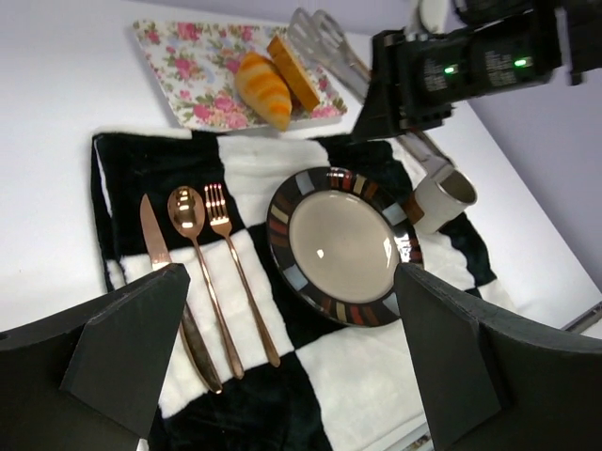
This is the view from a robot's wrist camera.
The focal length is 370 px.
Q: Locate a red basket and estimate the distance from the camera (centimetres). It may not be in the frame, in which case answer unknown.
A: unknown
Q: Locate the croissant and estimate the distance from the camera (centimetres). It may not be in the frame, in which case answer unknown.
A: (263, 89), 52 centimeters
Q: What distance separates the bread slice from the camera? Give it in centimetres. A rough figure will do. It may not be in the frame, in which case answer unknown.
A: Somewhere near 52 centimeters.
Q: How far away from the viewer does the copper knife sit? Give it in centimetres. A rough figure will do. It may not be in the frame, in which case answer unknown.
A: Depth: 38 centimeters.
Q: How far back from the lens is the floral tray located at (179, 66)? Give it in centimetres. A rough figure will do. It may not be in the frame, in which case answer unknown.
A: About 53 centimeters from the camera.
